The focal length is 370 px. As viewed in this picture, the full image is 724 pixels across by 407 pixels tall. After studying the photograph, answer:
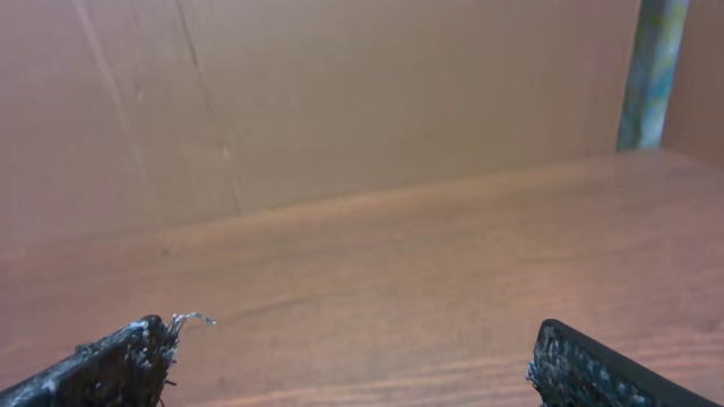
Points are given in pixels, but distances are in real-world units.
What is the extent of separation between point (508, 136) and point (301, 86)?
0.352 meters

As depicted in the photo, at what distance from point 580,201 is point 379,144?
12.14 inches

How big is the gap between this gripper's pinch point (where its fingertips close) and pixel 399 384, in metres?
0.229

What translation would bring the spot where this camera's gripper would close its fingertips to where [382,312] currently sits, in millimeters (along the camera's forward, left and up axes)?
(275, -25, -77)

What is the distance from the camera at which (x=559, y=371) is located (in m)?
0.083

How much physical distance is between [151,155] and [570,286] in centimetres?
62.1

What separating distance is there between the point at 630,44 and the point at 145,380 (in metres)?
0.738

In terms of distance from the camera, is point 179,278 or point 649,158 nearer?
point 179,278

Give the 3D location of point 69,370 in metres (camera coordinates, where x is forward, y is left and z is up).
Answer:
(0.064, 0.051, -0.030)

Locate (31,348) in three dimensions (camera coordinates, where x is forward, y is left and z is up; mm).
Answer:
(400, 360, -162)

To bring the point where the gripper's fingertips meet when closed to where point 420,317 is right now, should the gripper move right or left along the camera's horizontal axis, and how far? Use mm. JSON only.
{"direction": "right", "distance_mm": 60}

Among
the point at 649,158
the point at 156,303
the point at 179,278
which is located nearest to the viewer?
the point at 156,303

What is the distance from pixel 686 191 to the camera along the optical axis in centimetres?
48.6

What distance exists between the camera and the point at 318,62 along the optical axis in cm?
55.7

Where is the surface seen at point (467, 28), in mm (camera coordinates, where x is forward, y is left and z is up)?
(548, -164, 260)

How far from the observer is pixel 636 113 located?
61.6 centimetres

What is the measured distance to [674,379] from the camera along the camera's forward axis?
10.31 inches

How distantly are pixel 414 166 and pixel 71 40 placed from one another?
21.71 inches

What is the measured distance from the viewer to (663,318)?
311 mm

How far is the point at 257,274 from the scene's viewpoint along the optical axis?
466 millimetres

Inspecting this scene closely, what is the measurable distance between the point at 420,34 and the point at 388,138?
164mm

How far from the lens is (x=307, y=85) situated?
0.570 m

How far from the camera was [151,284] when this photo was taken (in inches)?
19.00

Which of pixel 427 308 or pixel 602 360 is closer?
pixel 602 360

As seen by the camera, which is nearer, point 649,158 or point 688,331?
point 688,331

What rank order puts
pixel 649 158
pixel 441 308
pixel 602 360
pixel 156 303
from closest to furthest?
1. pixel 602 360
2. pixel 441 308
3. pixel 156 303
4. pixel 649 158

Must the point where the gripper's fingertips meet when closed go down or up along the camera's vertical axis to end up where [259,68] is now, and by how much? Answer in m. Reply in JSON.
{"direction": "up", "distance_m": 0.238}
